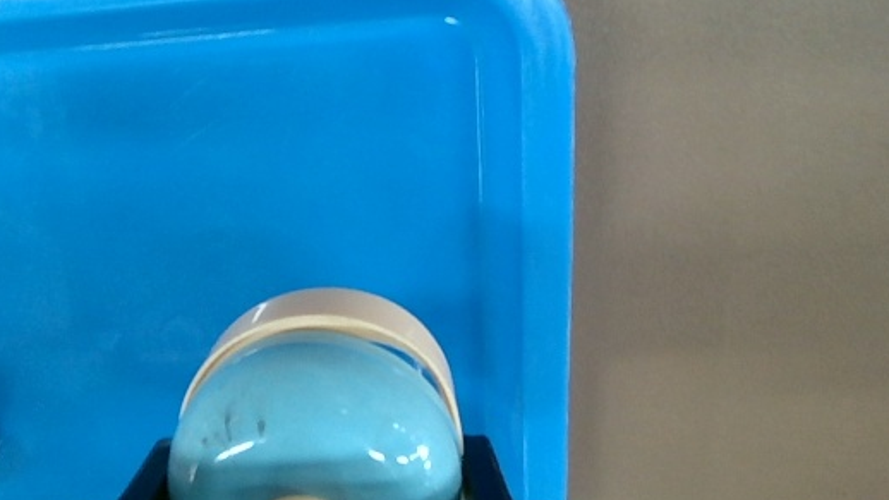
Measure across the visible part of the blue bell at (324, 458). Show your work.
Physical span ≈ 5.6 cm
Opposite edges: (170, 458), (462, 458)
Span in pixels = 462 - 170 = 292 px
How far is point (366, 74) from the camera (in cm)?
21.1
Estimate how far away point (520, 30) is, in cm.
17.6
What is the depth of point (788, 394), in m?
0.237
